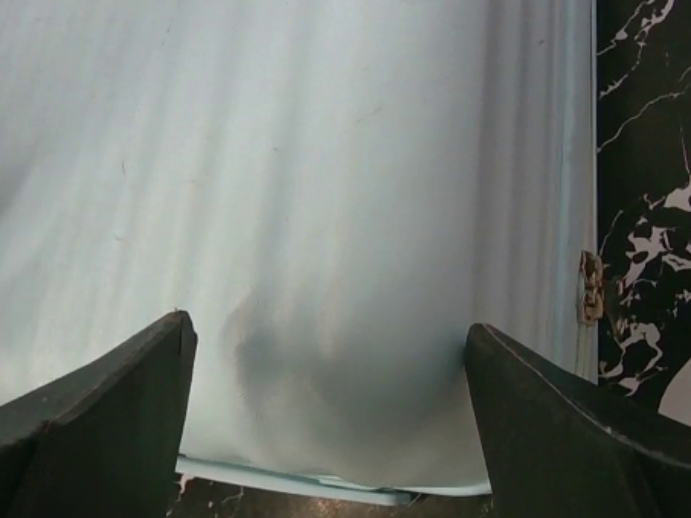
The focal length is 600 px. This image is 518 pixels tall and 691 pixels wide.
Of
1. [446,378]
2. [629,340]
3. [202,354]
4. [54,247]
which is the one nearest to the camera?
[446,378]

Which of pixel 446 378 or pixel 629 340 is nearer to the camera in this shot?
pixel 446 378

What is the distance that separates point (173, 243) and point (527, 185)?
10.9 centimetres

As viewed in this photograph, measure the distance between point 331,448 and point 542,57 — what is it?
0.452ft

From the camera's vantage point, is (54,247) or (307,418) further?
(54,247)

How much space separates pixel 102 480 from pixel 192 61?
15.7 centimetres

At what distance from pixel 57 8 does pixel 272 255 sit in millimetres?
189

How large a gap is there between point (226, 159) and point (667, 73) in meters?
0.32

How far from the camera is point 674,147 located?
36.4cm

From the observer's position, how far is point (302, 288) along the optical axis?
0.16 metres

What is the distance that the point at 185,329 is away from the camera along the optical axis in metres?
0.14

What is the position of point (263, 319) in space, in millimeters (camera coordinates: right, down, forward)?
(-22, 16, 161)

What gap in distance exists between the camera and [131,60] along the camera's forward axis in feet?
0.75

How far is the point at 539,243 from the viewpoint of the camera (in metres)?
0.18

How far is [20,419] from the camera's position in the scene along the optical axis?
83 mm

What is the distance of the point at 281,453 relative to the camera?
15.8 centimetres

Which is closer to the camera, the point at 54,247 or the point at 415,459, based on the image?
the point at 415,459

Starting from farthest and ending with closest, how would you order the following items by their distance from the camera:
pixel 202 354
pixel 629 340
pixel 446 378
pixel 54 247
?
pixel 629 340 > pixel 54 247 > pixel 202 354 > pixel 446 378

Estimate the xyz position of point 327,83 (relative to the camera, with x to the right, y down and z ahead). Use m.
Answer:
(-0.005, -0.051, 0.174)

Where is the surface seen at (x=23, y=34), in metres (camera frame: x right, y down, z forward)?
(-0.151, -0.105, 0.273)

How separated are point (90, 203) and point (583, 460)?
189 mm

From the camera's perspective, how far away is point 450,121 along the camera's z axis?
6.32 inches

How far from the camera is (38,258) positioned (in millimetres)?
219
